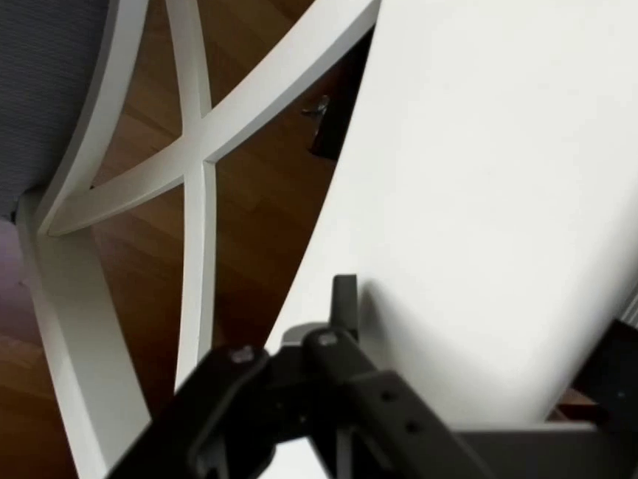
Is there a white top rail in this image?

Yes.

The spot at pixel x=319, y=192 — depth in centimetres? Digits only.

116.3

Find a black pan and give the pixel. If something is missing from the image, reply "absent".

absent

